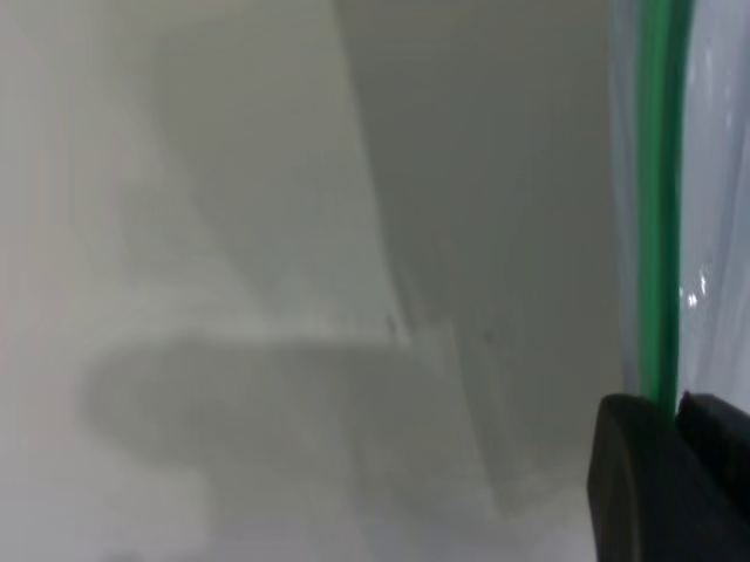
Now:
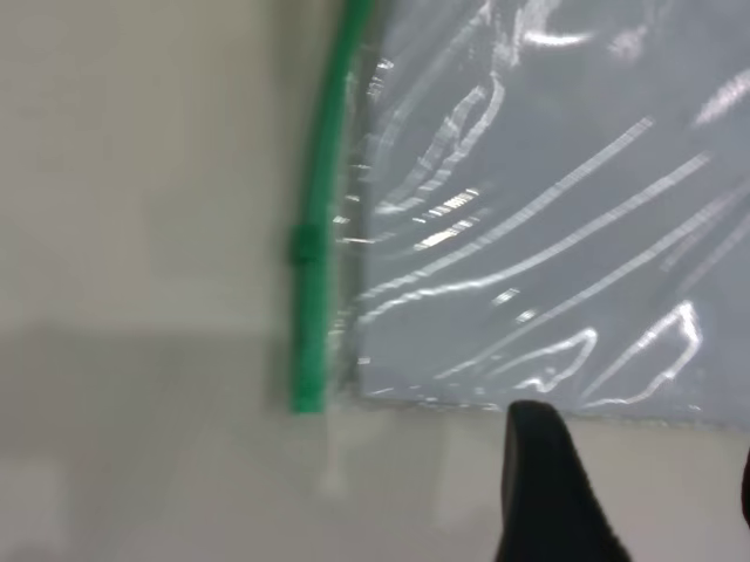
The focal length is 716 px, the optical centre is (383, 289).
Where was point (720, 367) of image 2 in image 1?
out of view
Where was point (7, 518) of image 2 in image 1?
out of view
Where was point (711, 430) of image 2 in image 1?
out of view
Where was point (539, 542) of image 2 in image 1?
on the gripper
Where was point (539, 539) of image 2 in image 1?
on the gripper
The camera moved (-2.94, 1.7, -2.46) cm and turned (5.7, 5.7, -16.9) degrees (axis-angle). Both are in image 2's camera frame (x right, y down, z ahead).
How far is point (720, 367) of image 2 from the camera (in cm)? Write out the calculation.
Match in image 1: out of view, so can't triangulate
Depth by eye ≈ 27.8 cm
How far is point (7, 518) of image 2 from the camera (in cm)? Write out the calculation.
Match in image 1: out of view, so can't triangulate
Depth by eye ≈ 19.7 cm
